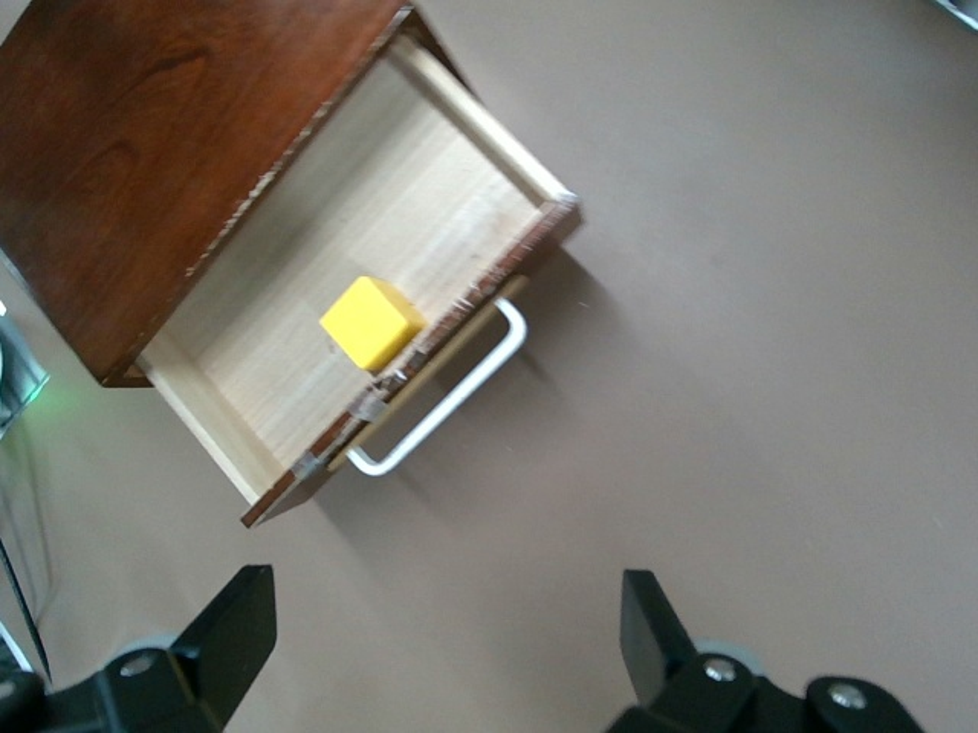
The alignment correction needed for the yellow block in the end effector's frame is 0.072 meters to the left and 0.063 meters up.
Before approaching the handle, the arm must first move 0.024 meters to the right and 0.045 meters up.
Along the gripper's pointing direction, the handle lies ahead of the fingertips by 0.259 meters.
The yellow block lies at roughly 0.419 meters from the camera.
